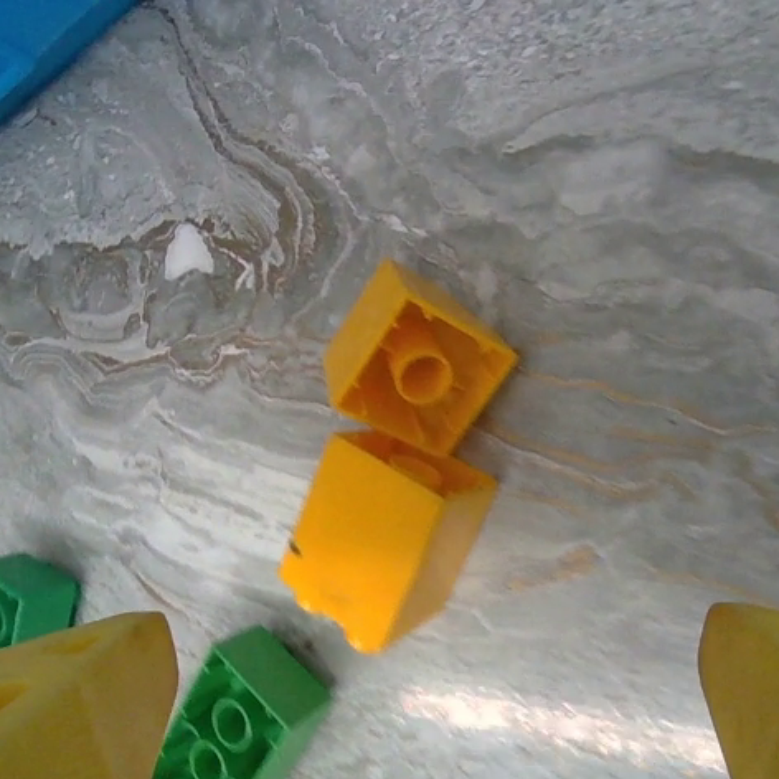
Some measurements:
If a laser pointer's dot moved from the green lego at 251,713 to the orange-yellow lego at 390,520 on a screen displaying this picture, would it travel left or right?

right

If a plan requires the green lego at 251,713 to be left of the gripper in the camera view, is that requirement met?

yes

